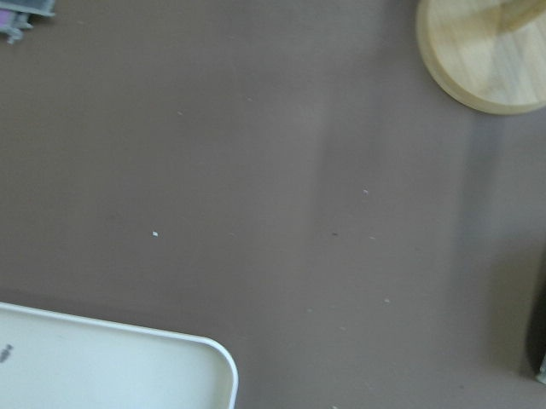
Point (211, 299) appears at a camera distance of 33.0 cm.
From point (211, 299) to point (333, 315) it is 10.3 cm.
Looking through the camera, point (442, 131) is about 32.8 cm away.
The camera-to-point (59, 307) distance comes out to 33.0 cm.
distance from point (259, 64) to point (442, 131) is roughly 16.2 cm
